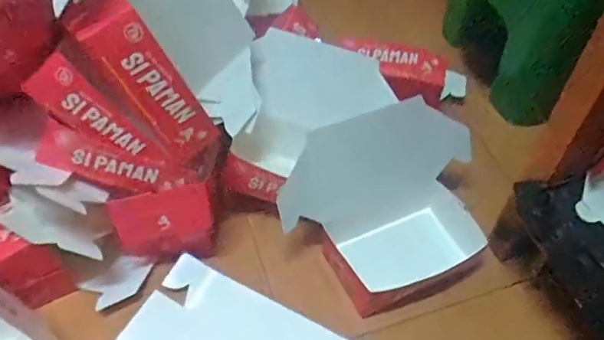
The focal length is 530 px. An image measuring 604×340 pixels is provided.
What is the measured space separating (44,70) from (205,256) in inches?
12.02

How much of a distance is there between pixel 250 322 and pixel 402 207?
0.253 m

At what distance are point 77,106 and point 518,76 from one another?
2.162 ft

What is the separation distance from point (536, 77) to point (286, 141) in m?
0.391

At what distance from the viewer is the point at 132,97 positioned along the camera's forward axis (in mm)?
538

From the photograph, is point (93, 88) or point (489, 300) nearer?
point (93, 88)

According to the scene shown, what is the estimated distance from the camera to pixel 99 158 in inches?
23.10

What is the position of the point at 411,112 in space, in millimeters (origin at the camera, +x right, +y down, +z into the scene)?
(144, -76, 697)

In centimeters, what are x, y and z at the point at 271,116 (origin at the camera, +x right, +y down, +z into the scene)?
(-4.5, -8.0, 78.6)

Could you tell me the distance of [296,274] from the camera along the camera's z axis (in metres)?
0.707

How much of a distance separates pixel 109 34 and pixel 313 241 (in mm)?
374

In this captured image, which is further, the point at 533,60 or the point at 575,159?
the point at 533,60

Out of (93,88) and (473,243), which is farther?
(473,243)

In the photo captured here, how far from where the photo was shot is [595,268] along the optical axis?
0.550 meters

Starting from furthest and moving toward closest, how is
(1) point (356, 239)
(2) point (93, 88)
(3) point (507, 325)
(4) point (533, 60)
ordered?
(4) point (533, 60)
(1) point (356, 239)
(3) point (507, 325)
(2) point (93, 88)

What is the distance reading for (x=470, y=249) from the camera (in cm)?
72.4

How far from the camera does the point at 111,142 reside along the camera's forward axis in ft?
1.883

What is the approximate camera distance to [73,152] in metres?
0.584

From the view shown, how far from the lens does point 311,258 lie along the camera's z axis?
715 mm

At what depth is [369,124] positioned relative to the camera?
27.20 inches

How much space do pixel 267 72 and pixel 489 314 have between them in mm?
439

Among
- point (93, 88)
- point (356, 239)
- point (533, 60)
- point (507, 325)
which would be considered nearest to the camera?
point (93, 88)

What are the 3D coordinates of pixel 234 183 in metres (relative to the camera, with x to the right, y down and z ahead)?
(-0.088, 0.018, 0.702)
